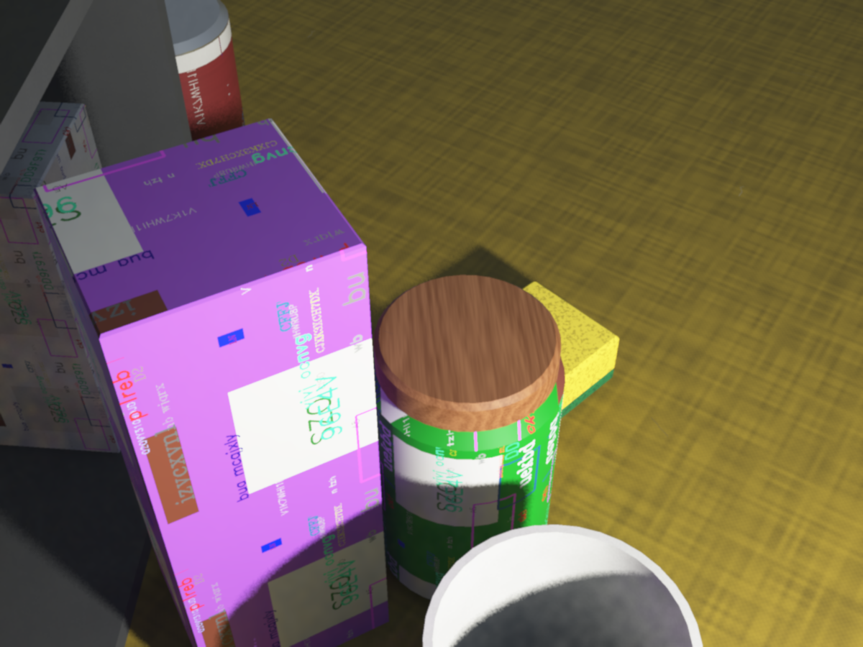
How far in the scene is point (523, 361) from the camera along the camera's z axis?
0.382 m

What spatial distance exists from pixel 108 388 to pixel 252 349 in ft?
0.165

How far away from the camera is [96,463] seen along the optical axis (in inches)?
19.71

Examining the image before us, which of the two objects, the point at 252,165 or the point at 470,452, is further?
the point at 470,452

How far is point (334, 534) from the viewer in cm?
39.3

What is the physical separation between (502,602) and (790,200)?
0.365 metres

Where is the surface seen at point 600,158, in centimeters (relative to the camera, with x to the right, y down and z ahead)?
(10.5, -10.3, 67.8)

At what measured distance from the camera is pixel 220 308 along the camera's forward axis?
294 mm

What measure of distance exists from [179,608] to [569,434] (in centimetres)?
20.0

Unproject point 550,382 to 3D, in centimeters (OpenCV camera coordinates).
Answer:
(4.2, 2.1, 38.3)

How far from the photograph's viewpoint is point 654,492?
1.646 ft

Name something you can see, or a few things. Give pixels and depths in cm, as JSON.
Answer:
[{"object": "jar", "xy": [463, 420], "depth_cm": 37.2}]

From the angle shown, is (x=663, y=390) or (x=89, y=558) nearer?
(x=89, y=558)

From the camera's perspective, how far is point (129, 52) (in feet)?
1.566

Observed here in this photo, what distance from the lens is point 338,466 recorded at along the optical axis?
0.367m

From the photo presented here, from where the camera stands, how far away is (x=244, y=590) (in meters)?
0.388

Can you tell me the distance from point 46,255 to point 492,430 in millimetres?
183

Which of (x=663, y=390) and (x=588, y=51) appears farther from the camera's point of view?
(x=588, y=51)
